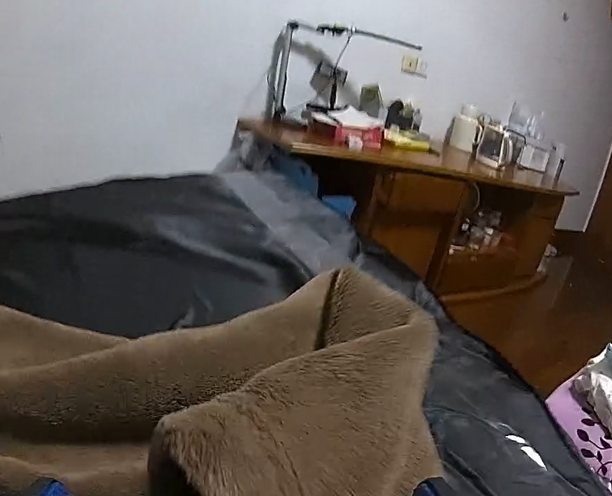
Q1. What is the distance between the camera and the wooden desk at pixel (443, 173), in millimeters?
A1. 1448 millimeters

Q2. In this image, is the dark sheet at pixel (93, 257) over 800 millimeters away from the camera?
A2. No

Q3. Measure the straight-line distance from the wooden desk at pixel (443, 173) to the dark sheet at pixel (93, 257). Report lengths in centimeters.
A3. 133.5 centimeters

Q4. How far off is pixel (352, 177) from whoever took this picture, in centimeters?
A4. 143.2 centimeters

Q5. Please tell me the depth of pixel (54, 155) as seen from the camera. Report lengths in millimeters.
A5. 1307 millimeters

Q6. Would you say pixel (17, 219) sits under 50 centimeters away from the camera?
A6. Yes

